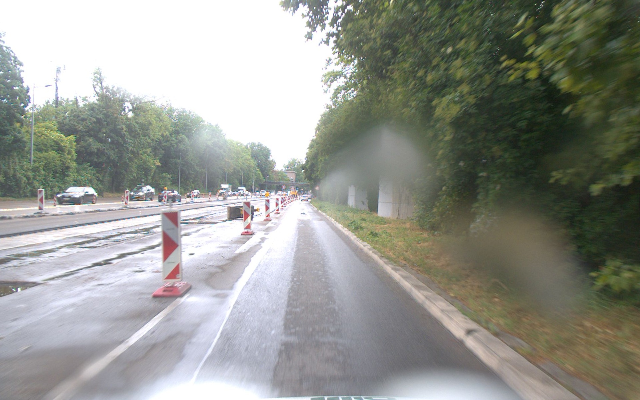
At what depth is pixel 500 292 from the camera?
7.67 meters

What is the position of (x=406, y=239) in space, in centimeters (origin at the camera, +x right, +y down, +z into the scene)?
(257, 130, 1709)

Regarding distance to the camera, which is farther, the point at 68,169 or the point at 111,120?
the point at 111,120

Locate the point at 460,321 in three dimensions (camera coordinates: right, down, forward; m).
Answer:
(1.53, 1.35, 6.09)

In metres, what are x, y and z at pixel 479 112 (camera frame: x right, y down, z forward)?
(2.37, -1.23, 8.25)

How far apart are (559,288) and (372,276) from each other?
390cm

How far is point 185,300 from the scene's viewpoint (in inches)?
306

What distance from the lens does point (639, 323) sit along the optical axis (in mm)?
5707

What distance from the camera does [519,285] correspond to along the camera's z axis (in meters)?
7.80

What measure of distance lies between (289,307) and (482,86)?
4.07 meters

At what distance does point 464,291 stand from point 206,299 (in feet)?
12.6

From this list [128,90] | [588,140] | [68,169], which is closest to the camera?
[588,140]

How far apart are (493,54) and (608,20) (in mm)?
4316

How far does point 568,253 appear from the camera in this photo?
26.2 feet

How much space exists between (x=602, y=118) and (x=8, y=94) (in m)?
45.9

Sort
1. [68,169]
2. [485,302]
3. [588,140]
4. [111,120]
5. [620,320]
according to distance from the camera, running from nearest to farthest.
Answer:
[620,320]
[485,302]
[588,140]
[68,169]
[111,120]

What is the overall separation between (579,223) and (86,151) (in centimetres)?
6184

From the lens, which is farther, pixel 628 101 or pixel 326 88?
pixel 326 88

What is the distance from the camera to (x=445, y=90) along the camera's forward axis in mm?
8727

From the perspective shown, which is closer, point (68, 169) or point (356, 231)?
point (356, 231)

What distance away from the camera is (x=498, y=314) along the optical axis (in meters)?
6.41

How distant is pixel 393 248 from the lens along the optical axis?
1357 centimetres

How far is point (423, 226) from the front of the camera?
23.8 metres
